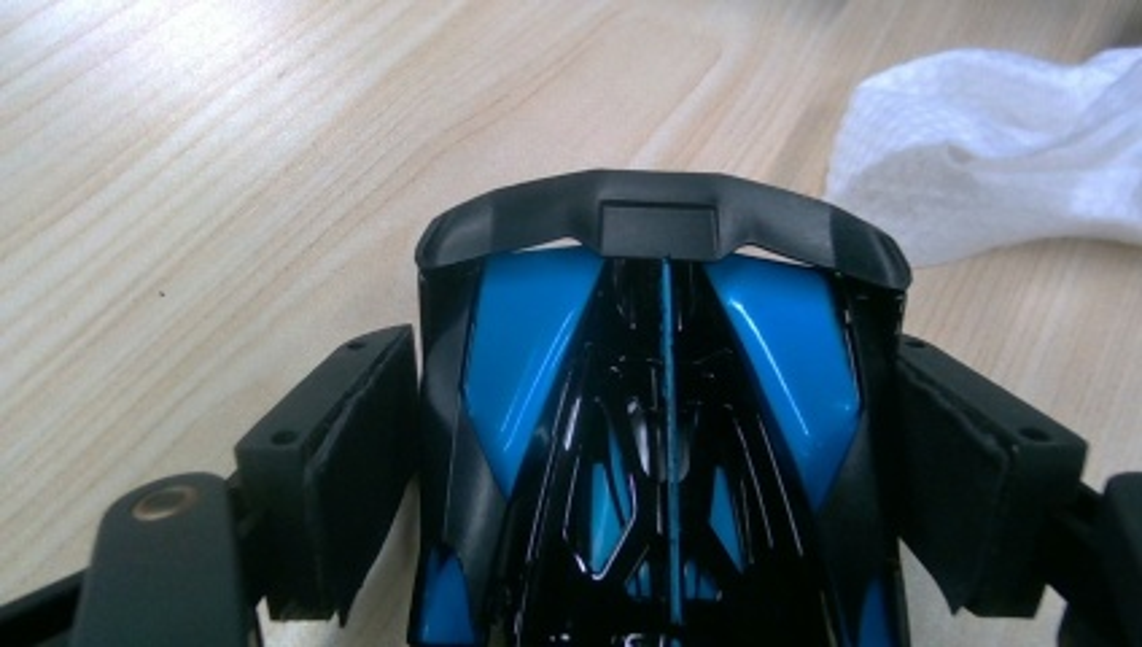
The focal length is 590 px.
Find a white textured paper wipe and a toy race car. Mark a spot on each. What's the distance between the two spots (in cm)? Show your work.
White textured paper wipe: pixel (989, 146), depth ≈ 11.5 cm
Toy race car: pixel (682, 438), depth ≈ 6.9 cm
Gap in the image plane ≈ 8.5 cm
Depth gap = 11.5 − 6.9 = 4.6 cm
Distance = √(gap in the image plane² + depth gap²) = √(8.5² + 4.6²) = 9.7 cm
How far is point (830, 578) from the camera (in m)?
0.064
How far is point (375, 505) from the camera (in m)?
0.076
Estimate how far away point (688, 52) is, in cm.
14.1
